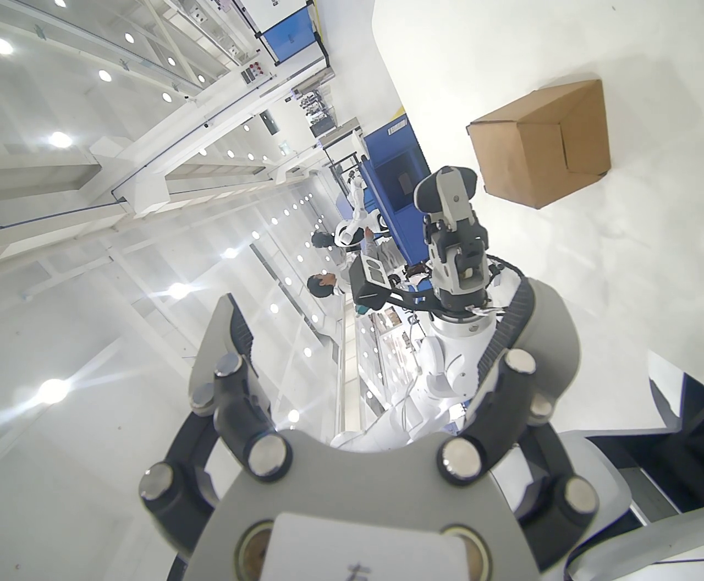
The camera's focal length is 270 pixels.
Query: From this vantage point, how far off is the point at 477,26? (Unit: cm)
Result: 29.3 centimeters
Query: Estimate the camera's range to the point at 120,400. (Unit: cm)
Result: 299.6 centimeters
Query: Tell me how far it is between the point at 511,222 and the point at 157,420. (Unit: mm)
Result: 4481 millimeters
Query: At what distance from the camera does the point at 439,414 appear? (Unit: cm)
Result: 36.9 centimeters
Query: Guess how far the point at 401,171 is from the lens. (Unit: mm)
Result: 1382 millimeters
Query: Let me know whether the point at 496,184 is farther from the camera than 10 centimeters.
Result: yep
